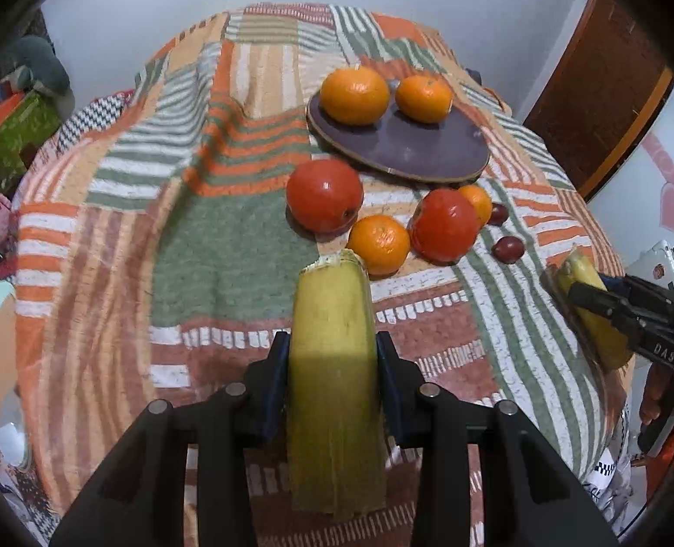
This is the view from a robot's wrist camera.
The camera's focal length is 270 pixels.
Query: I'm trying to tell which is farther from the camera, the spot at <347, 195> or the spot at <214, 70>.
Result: the spot at <214, 70>
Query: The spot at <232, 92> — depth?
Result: 209 mm
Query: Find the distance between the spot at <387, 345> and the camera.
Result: 104 mm
